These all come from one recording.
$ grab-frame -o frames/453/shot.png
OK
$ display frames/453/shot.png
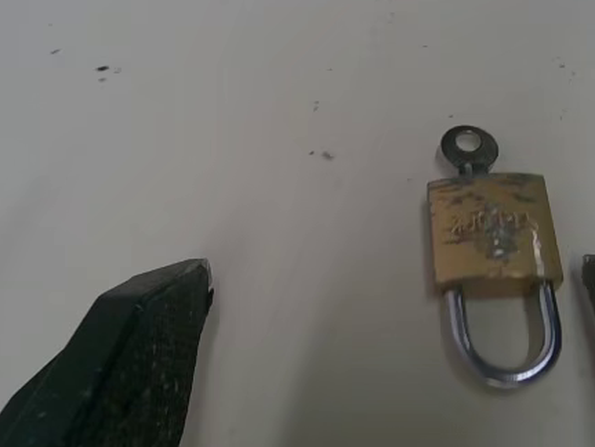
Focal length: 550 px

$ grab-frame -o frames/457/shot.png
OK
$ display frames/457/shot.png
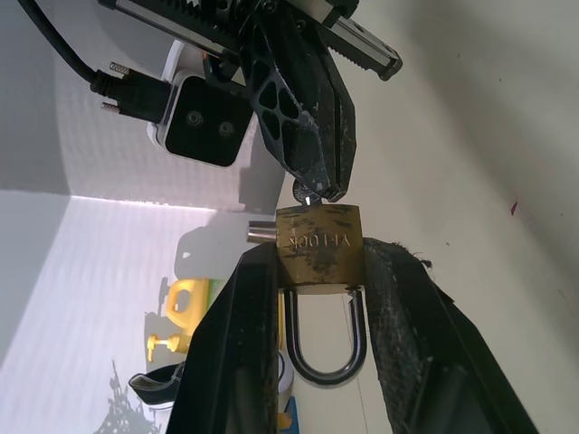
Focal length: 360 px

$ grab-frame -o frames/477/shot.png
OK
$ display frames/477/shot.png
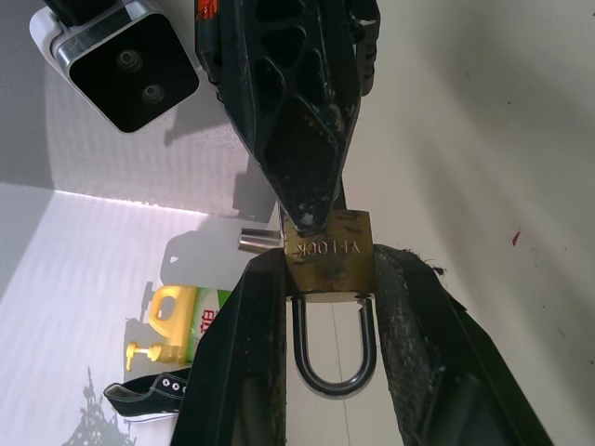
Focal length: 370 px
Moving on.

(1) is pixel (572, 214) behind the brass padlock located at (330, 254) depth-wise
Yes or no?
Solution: Yes.
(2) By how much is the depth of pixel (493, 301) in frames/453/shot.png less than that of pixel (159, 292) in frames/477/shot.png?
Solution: 52.1 centimetres.
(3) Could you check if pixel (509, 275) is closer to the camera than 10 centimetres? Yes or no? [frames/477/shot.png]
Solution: No.
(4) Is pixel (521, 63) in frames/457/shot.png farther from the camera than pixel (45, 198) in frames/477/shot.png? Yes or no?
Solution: No.
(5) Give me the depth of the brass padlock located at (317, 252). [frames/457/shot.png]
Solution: 9.2 centimetres.
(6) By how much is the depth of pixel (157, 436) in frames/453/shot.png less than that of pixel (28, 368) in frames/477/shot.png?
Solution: 51.7 centimetres.
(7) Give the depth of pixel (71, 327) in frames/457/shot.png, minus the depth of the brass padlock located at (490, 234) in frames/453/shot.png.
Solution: 55.3 centimetres.
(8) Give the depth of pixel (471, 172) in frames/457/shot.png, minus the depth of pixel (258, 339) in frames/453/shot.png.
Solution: 8.0 centimetres.
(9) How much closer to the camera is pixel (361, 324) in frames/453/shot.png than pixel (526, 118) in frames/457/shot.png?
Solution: 5.1 centimetres.
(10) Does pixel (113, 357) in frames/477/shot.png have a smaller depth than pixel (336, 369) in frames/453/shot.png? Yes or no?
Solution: No.
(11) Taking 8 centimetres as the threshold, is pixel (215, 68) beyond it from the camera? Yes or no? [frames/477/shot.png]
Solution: Yes.
